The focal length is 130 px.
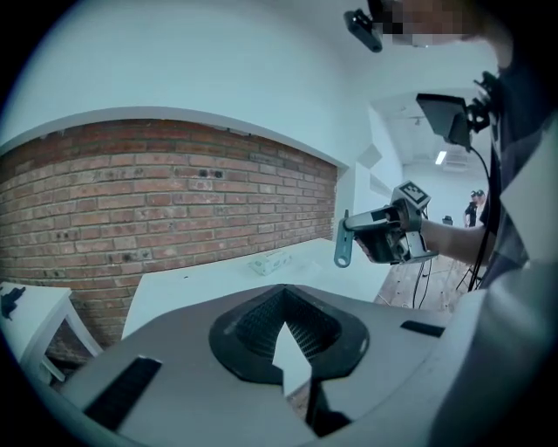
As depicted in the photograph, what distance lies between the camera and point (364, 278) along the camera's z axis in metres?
0.483

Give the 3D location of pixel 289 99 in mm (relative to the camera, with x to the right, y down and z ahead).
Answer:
(48, -695, 585)

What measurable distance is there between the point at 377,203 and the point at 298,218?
7.637ft

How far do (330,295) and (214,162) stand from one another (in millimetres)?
668

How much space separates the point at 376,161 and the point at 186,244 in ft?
5.710

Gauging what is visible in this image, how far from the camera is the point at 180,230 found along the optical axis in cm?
50.4

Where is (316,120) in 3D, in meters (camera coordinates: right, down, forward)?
(0.236, -0.671, 0.736)

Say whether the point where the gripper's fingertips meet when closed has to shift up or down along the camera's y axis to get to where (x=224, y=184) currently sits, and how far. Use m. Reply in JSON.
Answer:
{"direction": "up", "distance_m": 0.233}

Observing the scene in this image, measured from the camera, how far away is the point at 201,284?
422 mm

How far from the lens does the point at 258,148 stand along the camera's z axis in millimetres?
671

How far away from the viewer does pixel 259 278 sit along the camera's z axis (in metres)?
0.499

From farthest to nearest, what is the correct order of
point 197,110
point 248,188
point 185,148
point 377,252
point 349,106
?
point 349,106
point 248,188
point 185,148
point 197,110
point 377,252

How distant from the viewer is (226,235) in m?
0.640

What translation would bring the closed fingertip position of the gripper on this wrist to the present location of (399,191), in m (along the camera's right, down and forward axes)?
(0.205, -0.108, 0.077)

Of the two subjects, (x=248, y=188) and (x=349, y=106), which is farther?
(x=349, y=106)

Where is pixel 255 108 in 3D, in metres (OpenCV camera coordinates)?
(-0.120, -0.514, 0.485)

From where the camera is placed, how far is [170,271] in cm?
46.1

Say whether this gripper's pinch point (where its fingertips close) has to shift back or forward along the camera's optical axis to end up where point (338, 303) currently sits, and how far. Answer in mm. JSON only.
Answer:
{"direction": "back", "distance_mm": 35}

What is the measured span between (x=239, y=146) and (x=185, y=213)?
0.420m

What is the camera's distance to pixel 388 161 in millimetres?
2142

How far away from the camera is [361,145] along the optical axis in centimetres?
95.0

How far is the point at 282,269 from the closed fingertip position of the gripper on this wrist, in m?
0.495

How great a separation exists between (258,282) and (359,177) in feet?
4.010

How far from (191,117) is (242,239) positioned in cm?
62.2

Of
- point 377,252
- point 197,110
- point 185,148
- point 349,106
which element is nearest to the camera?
point 377,252

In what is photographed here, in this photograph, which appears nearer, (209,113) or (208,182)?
(209,113)

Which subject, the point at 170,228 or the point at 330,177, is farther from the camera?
the point at 330,177
